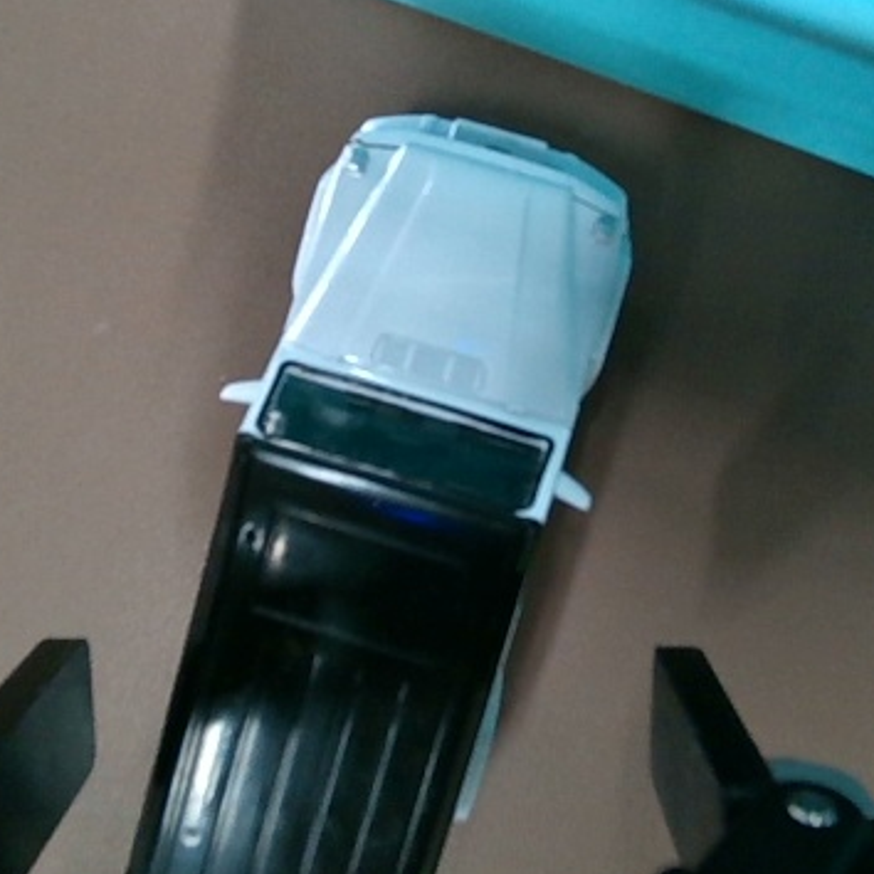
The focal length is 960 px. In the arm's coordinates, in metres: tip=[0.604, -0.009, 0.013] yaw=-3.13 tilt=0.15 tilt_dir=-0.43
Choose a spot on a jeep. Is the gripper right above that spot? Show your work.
Jeep: at (438, 317)
Where the gripper would land: (379, 665)
Gap right in the picture ≈ 0.013 m
Gap up in the picture ≈ 0.060 m
Picture right, in the arm's axes = (cos(yaw), sin(yaw)) = (cos(-3.13), sin(-3.13)) = (-1.000, -0.012)
Picture up, in the arm's axes = (-sin(yaw), cos(yaw)) = (0.012, -1.000)
Move = gap right × picture right + gap up × picture up = 0.013 × (-1.000, -0.012) + 0.060 × (0.012, -1.000) = (-0.012, -0.060) m
Goal = tip + move = (0.604, -0.009) + (-0.012, -0.060) = (0.592, -0.069) m
Distance to move = √((-0.012)² + (-0.060)²) = 0.061 m
Lined up (within 0.02 m)? 0.061 ≥ 0.02, so no
